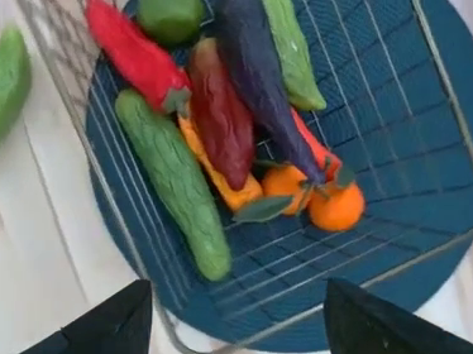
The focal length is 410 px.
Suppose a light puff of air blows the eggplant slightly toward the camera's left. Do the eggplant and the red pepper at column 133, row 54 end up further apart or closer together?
Closer together
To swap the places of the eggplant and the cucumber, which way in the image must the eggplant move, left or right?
Left
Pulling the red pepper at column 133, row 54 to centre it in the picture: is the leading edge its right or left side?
Right
